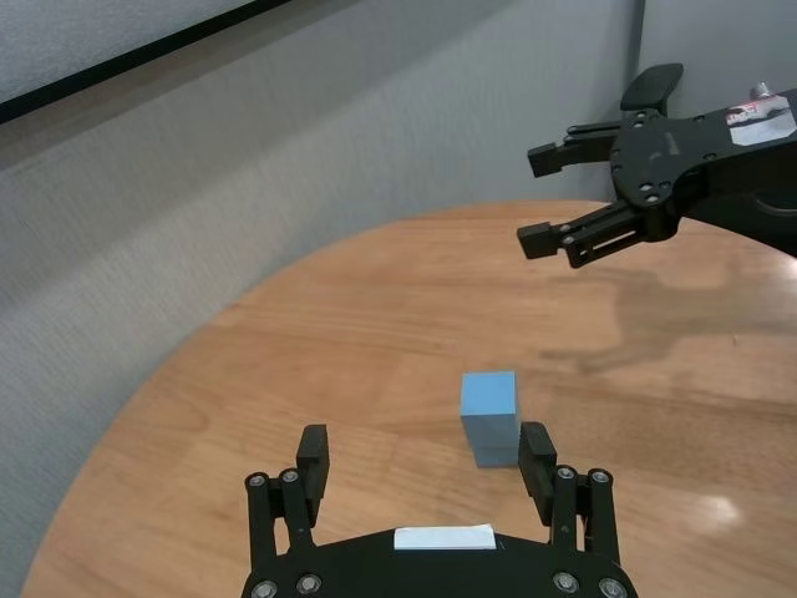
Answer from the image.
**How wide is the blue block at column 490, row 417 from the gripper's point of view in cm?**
To fit around the blue block at column 490, row 417, the fingers should spread 3.0 cm.

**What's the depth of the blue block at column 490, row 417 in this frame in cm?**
From where the picture was taken, the blue block at column 490, row 417 is about 26.2 cm away.

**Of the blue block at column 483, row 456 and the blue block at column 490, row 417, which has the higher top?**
Of the blue block at column 483, row 456 and the blue block at column 490, row 417, the blue block at column 490, row 417 is taller.

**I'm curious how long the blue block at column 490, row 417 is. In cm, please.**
The actual length of the blue block at column 490, row 417 is close to 4.3 cm.

